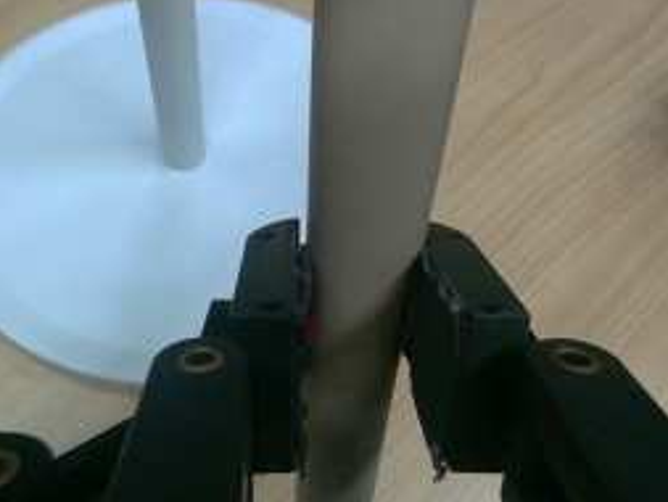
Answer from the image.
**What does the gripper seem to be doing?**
The gripper seems to be grasping a pale upright tube between its two dark jaws.

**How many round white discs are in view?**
There is one round white disc.

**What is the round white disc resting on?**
The round white disc is resting on a wood-grain surface.

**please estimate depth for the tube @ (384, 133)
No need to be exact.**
8 cm

